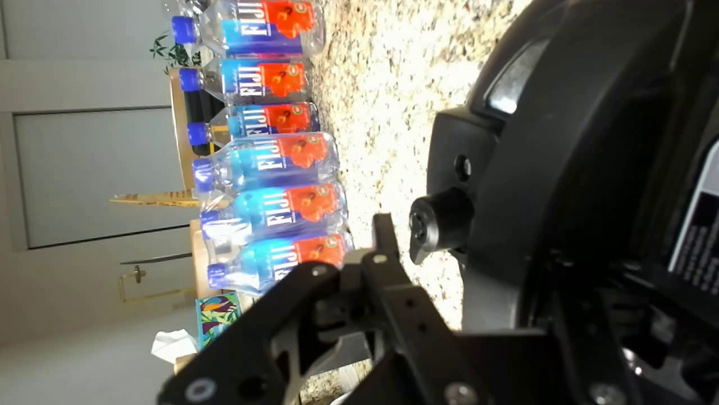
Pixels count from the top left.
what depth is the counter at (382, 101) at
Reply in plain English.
Roughly 0.407 m from the viewpoint.
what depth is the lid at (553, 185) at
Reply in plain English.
Roughly 0.124 m from the viewpoint.
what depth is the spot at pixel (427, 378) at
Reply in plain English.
Roughly 0.080 m from the viewpoint.
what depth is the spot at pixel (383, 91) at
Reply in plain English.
Roughly 0.399 m from the viewpoint.
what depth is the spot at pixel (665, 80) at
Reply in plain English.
Roughly 0.117 m from the viewpoint.
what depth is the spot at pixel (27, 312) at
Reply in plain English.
Roughly 3.034 m from the viewpoint.
